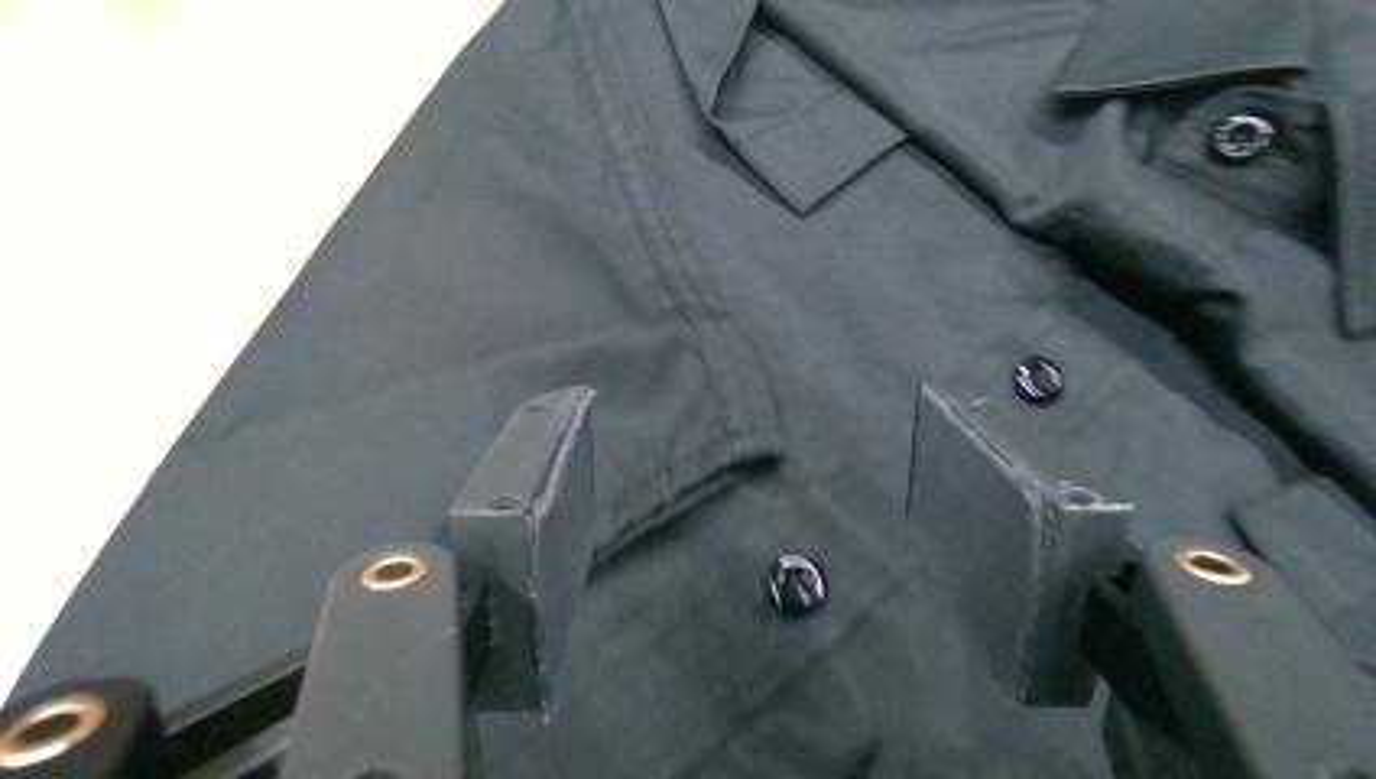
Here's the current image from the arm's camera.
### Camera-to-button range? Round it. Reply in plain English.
Along the camera's viewing axis, the button is 14 cm out.

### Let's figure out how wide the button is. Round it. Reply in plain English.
To grasp the button, the gripper must open about 1 cm.

